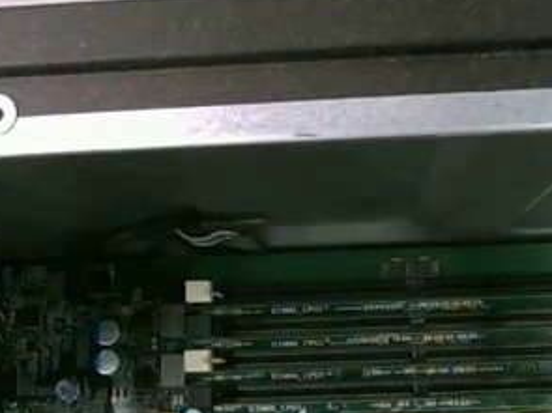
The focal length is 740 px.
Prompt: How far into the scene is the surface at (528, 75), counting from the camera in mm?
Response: About 87mm

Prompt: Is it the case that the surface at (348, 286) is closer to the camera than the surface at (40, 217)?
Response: No

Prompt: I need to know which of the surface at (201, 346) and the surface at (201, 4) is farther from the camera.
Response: The surface at (201, 346)

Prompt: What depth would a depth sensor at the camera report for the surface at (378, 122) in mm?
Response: About 88mm

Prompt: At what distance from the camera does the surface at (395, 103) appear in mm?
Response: About 88mm

